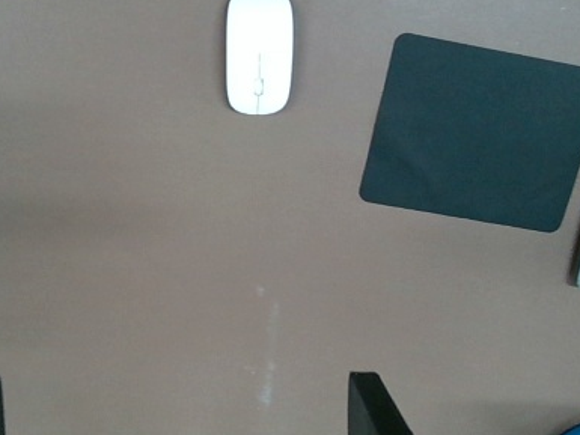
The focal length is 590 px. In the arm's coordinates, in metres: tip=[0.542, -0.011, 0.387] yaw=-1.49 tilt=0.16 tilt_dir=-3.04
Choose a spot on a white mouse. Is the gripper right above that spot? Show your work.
White mouse: pixel (259, 45)
Spot straight below the gripper: (202, 128)
Offset right in the picture ≈ 0.052 m
Offset up in the picture ≈ 0.075 m
Picture right, in the arm's axes = (cos(yaw), sin(yaw)) = (cos(-1.49), sin(-1.49)) = (0.081, -0.997)
Picture up, in the arm's axes = (-sin(yaw), cos(yaw)) = (0.997, 0.081)
Move = offset right × picture right + offset up × picture up = 0.052 × (0.081, -0.997) + 0.075 × (0.997, 0.081) = (0.079, -0.046) m
Target = tip + move = (0.542, -0.011) + (0.079, -0.046) = (0.621, -0.057) m
Distance to move = √(0.079² + (-0.046)²) = 0.091 m
Lined up (within 0.02 m)? 0.091 ≥ 0.02, so no
